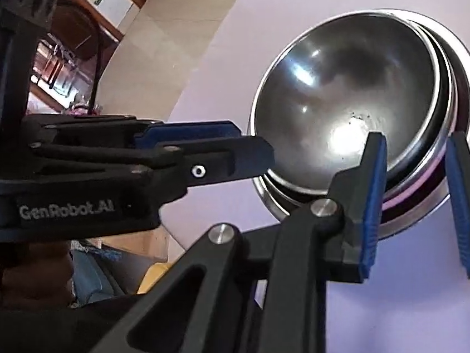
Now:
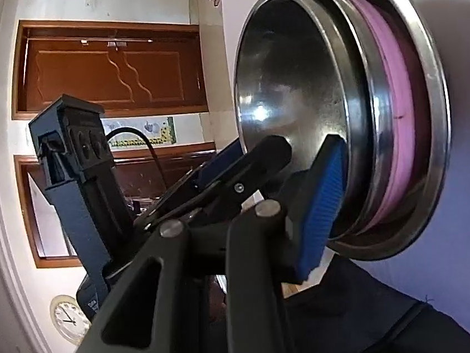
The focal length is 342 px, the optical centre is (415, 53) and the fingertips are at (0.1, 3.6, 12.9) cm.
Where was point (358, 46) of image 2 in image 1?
[448, 99]
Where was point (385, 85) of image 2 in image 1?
[444, 135]
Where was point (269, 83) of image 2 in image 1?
[333, 64]
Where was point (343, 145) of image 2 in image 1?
[385, 149]
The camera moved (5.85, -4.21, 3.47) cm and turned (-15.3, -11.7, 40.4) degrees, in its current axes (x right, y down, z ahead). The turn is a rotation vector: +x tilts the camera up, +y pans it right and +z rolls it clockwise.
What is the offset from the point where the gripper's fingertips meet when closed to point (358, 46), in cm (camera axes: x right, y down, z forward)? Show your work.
Match in image 1: (448, 99)
Lens distortion: small
Corrected for the turn = (448, 99) rotated by (15.3, 11.7, -40.4) degrees = (508, -45)
Shift in x = 508 - 358 = 150 px
Pixels from centre = 508 - 415 = 93 px
Depth = (focal length * move right - pixels from centre * move ahead) / shift = (342 * 5.85 - 93 * 3.47) / 150 = (2000.7 - 322.71) / 150 = 1677.99 / 150 = 11.2 cm
Right of the camera = (x - centre x) * depth / focal length = (358 - 415) * 11.2 / 342 = -1.9 cm
Down from the camera = (y - centre y) * depth / focal length = (46 - 53) * 11.2 / 342 = -0.2 cm
From the fingertips = (right, down, depth) - fingertips = (-1.9, -0.2, 11.2) - (0.1, 3.6, 12.9) = (-2.0, -3.8, -1.7) cm
Between the fingers? no
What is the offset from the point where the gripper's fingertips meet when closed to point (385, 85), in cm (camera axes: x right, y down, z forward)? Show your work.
Match in image 1: (444, 135)
Lens distortion: small
Corrected for the turn = (444, 135) rotated by (15.3, 11.7, -40.4) degrees = (527, -13)
Shift in x = 527 - 385 = 142 px
Pixels from centre = 527 - 415 = 112 px
Depth = (focal length * move right - pixels from centre * move ahead) / shift = (342 * 5.85 - 112 * 3.47) / 142 = (2000.7 - 388.64) / 142 = 1612.06 / 142 = 11.4 cm
Right of the camera = (x - centre x) * depth / focal length = (385 - 415) * 11.4 / 342 = -1.0 cm
Down from the camera = (y - centre y) * depth / focal length = (85 - 53) * 11.4 / 342 = 1.1 cm
From the fingertips = (right, down, depth) - fingertips = (-1.0, 1.1, 11.4) - (0.1, 3.6, 12.9) = (-1.1, -2.5, -1.5) cm
Between the fingers? no
